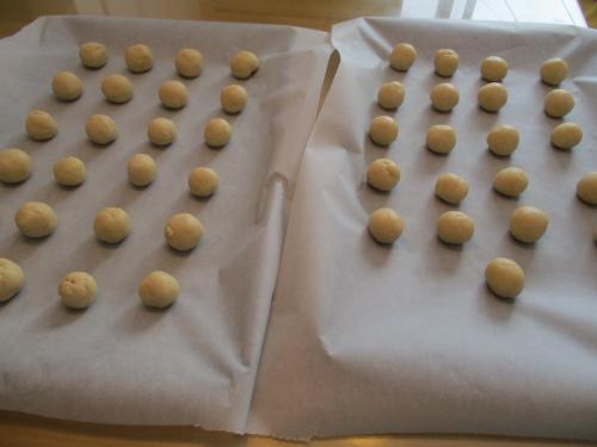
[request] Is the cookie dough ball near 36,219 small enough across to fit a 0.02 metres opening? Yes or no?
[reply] no
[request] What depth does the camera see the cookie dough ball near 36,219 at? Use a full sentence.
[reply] From where the picture was taken, the cookie dough ball near 36,219 is about 0.505 metres away.
